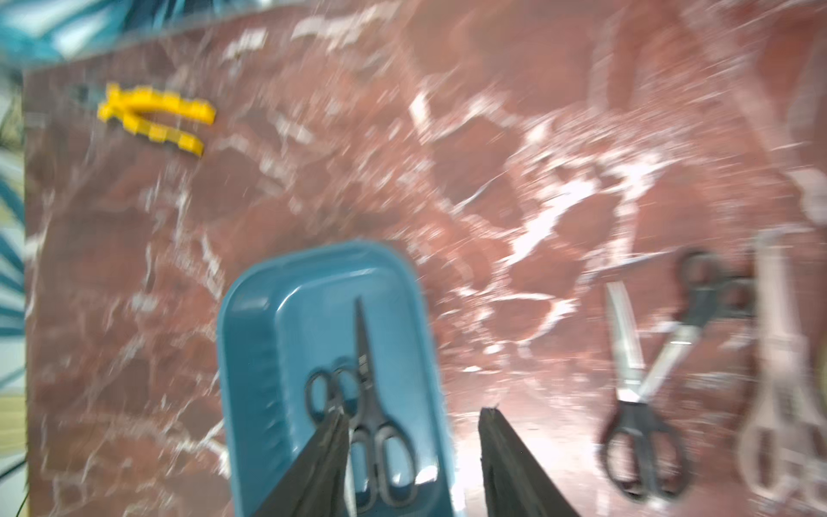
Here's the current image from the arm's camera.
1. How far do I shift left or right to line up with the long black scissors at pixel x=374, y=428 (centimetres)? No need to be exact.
left by 3
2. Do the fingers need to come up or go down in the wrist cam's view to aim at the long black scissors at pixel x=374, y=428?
down
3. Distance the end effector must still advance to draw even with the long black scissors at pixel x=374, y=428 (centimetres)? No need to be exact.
11
